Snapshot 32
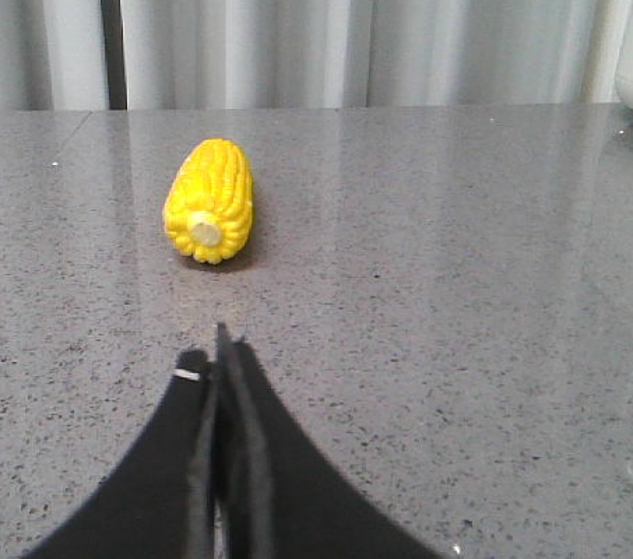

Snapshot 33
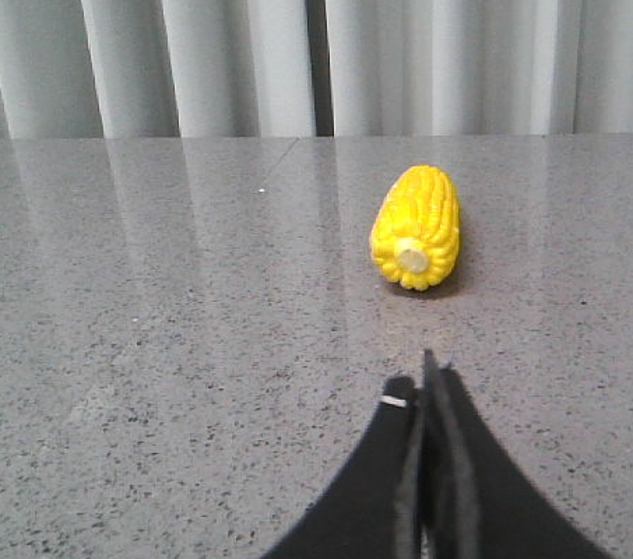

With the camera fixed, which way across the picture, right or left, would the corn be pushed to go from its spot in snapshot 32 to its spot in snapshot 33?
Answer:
Right
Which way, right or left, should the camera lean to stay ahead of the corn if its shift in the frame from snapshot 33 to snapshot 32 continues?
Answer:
Left
